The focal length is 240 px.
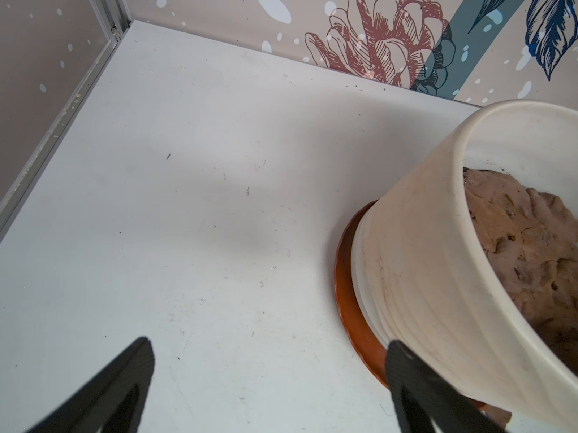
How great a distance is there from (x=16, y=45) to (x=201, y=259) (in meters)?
0.33

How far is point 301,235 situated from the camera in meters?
0.30

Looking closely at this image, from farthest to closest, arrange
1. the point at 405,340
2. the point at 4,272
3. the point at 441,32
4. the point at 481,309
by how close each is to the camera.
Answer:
the point at 441,32, the point at 4,272, the point at 405,340, the point at 481,309

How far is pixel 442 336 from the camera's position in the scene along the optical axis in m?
0.16

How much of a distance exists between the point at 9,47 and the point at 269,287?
40.5cm

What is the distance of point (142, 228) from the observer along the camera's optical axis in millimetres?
265

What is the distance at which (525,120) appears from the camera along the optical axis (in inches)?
8.13

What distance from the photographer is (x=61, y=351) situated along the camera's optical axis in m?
0.21

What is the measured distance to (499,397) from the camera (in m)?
0.16

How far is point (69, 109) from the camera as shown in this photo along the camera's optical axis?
34.7cm

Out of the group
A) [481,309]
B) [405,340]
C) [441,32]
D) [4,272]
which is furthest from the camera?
[441,32]

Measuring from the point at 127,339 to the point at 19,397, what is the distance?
0.09 metres

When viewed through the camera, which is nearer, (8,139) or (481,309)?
(481,309)

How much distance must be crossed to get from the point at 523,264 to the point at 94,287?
391mm

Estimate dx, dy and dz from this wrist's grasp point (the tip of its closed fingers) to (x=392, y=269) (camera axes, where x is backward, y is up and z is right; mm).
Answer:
(-95, 12, 84)

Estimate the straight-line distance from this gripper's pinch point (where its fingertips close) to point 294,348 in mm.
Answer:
180

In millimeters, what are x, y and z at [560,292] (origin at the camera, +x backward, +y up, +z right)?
(-213, -57, 216)

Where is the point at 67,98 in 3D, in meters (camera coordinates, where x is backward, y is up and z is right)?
(-0.349, 0.172, -0.346)

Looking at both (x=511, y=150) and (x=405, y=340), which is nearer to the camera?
(x=405, y=340)

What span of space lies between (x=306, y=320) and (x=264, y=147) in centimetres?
21.6

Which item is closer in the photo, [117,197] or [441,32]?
[117,197]

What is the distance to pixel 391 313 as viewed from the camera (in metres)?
0.20

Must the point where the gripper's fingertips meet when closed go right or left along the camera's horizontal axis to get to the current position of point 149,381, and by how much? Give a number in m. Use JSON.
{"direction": "left", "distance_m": 0.047}

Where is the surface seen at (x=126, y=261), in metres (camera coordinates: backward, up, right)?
(-0.250, -0.045, -0.176)

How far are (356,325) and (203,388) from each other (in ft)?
0.53

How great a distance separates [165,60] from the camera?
0.36 meters

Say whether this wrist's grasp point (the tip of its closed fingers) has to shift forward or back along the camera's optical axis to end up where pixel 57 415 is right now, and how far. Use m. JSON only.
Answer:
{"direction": "back", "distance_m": 0.039}
